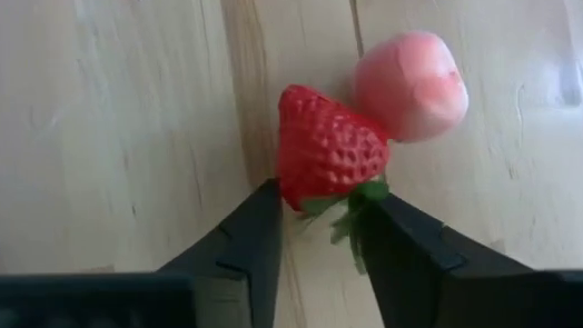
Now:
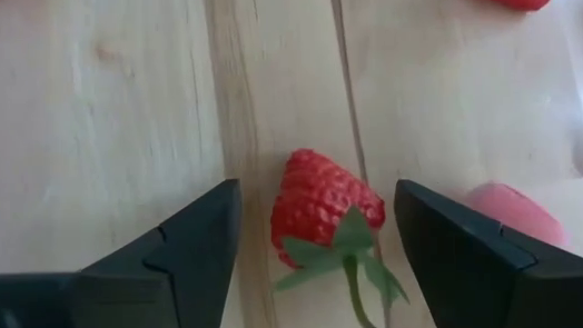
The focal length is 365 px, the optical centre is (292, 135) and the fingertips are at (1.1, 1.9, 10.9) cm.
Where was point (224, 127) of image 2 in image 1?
[233, 53]
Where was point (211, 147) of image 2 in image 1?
[221, 73]
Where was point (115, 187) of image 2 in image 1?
[124, 114]
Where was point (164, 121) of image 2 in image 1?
[171, 47]
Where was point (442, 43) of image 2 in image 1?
out of view
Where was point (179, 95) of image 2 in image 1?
[186, 19]
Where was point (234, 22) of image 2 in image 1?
out of view
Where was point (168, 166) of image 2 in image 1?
[178, 92]
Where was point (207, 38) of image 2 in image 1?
out of view
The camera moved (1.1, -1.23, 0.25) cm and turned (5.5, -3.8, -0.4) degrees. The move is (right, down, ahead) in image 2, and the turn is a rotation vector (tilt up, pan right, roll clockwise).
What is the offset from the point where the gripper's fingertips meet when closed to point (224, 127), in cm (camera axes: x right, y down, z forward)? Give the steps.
Match in image 1: (233, 53)
Lens distortion: small
With the camera's turn undone = (233, 53) rotated by (-5.5, 3.8, 0.4) degrees = (259, 89)
Disparity in y = 89 - 127 = -38 px
Pixels from centre = 89 - 135 = -46 px
Depth = (focal length * move down - pixels from centre * move ahead) / disparity = (365 * (-1.23) - (-46) * 0.25) / (-38) = (-448.95 - (-11.5)) / (-38) = -437.45 / (-38) = 11.5 cm
Right of the camera = (x - centre x) * depth / focal length = (224 - 292) * 11.5 / 365 = -2.1 cm
Down from the camera = (y - centre y) * depth / focal length = (127 - 135) * 11.5 / 365 = -0.3 cm
From the fingertips = (right, down, depth) - fingertips = (-2.1, -0.3, 11.5) - (1.1, 1.9, 10.9) = (-3.2, -2.2, 0.6) cm
Is that point where the fingertips would close? maybe
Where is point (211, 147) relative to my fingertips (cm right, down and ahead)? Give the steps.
Match in image 1: (221, 73)
Lens distortion: small
With the camera's turn undone = (221, 73) rotated by (-5.5, 3.8, 0.4) degrees = (247, 109)
Disparity in y = 109 - 147 = -38 px
Pixels from centre = 109 - 135 = -26 px
Depth = (focal length * move down - pixels from centre * move ahead) / disparity = (365 * (-1.23) - (-26) * 0.25) / (-38) = (-448.95 - (-6.5)) / (-38) = -442.45 / (-38) = 11.6 cm
Right of the camera = (x - centre x) * depth / focal length = (211 - 292) * 11.6 / 365 = -2.6 cm
Down from the camera = (y - centre y) * depth / focal length = (147 - 135) * 11.6 / 365 = 0.4 cm
From the fingertips = (right, down, depth) - fingertips = (-2.6, 0.4, 11.6) - (1.1, 1.9, 10.9) = (-3.7, -1.5, 0.7) cm
Is that point where the fingertips would close? maybe
